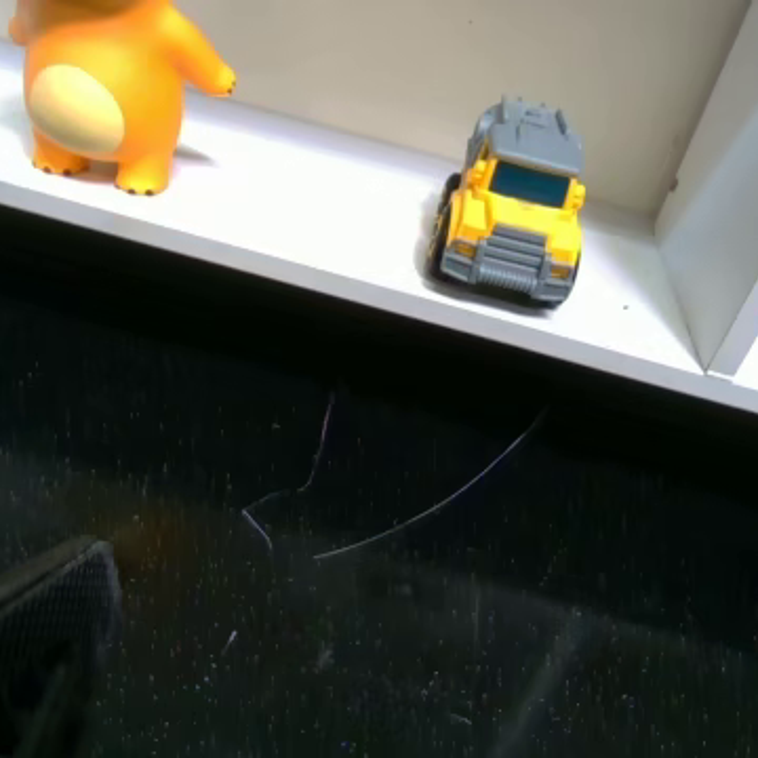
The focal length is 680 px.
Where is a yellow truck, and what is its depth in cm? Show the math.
Position in the image: (508, 224)
Endpoints: (495, 289), (541, 105)
Apparent size = sqrt((541 - 495)**2 + (289 - 105)**2) = 190 px
True size ~ 8.1 cm
Depth = focal length * true size / apparent size = 680 * 8.1 / 190 = 29.0 cm
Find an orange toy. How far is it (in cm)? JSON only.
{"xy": [114, 55], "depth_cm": 28.5}
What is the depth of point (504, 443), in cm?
38.1
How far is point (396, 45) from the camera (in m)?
0.421
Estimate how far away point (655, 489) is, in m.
0.374
